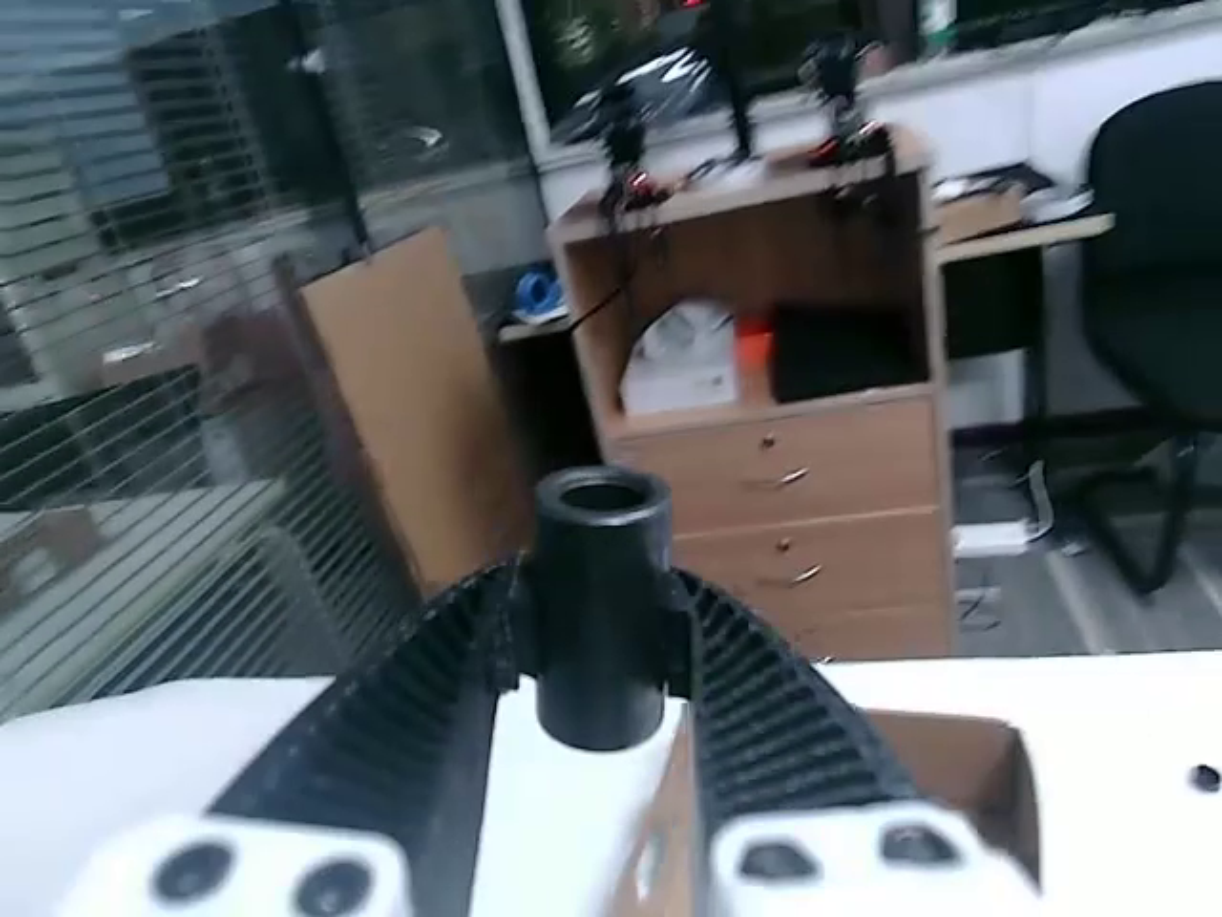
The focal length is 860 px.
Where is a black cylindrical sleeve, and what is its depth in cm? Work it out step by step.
Position in the image: (602, 575)
Edges: (599, 467), (599, 749)
Span in the image = 749 - 467 = 282 px
Physical span ≈ 4.6 cm
Depth = focal length × physical span / span in the image = 860 × 4.6 / 282 = 14.0 cm
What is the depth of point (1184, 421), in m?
1.860
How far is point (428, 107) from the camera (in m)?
1.807
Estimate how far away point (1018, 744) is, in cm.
48.0
